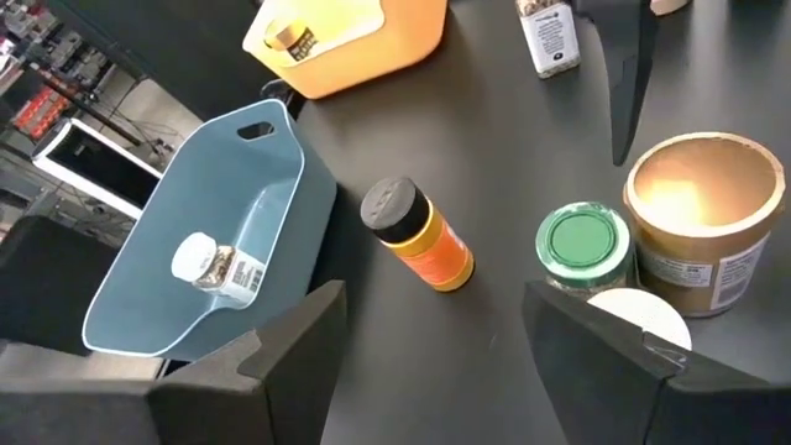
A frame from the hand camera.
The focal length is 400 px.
Prompt: Does a tool sliding straight from the green-lidded spice jar at (583, 240) to the black lid at (393, 209) move toward the image's left edge?
Response: yes

Prompt: If columns are counted from the image's left edge, is the black lid at (393, 209)'s column number minus the green-lidded spice jar at (583, 240)'s negative or positive?
Response: negative

